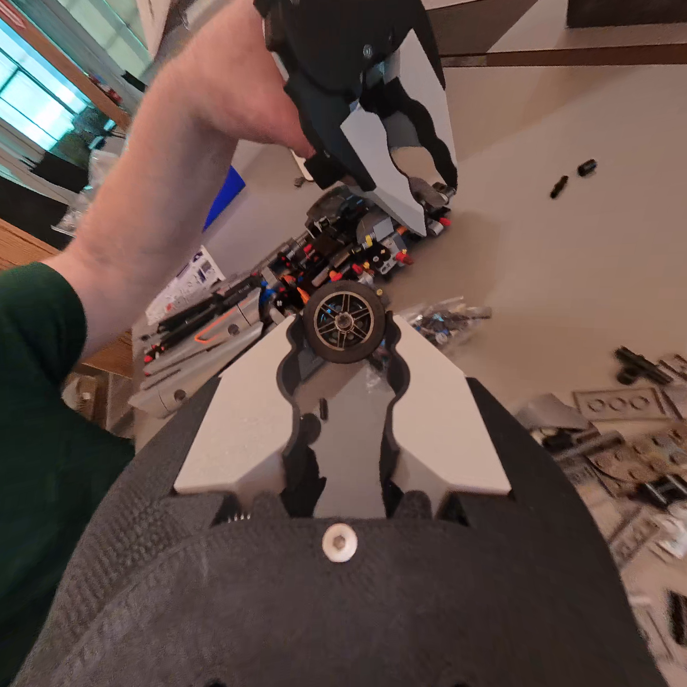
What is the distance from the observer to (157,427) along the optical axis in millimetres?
334

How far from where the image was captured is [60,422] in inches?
11.62

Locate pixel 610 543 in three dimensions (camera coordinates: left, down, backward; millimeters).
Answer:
(-111, 84, -120)

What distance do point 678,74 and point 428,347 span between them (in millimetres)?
292

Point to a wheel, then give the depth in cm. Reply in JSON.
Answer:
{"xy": [344, 325], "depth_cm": 14.5}

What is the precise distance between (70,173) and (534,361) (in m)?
2.68

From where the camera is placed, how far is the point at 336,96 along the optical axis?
15.8cm

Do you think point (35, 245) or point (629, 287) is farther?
point (35, 245)

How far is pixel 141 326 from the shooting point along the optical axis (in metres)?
0.48

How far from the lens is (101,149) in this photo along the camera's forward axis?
4.28 m

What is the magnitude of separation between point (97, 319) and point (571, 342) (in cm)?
43.1

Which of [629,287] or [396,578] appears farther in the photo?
[629,287]

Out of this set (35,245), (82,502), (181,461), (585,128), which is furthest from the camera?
(35,245)

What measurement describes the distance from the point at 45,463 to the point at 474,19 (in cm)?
69.3

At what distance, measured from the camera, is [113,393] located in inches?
87.64

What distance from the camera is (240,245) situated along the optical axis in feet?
1.40

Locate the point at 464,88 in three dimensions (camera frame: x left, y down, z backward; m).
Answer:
(-0.133, -0.281, -0.317)

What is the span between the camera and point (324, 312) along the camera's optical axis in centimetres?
14.7
